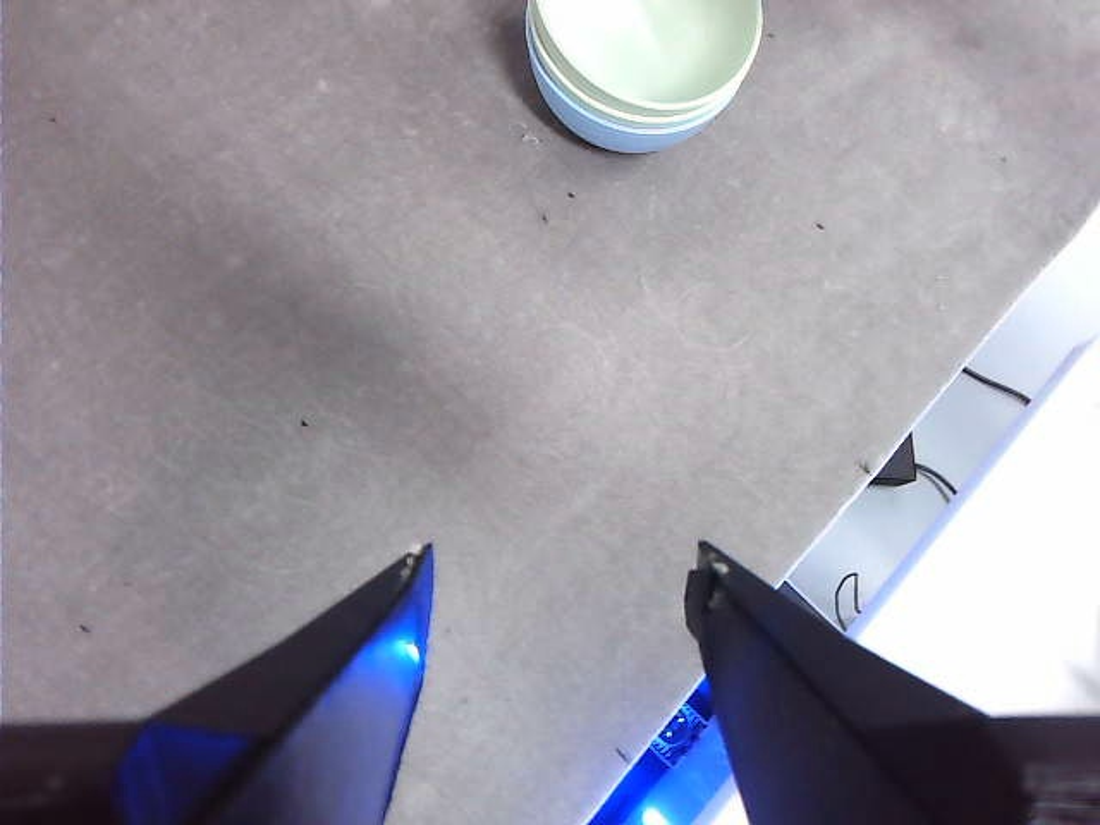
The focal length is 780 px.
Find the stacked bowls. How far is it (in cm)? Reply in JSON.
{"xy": [645, 67], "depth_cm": 51.8}
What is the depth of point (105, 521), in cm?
40.9
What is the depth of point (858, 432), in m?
0.483
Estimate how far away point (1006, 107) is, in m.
0.571
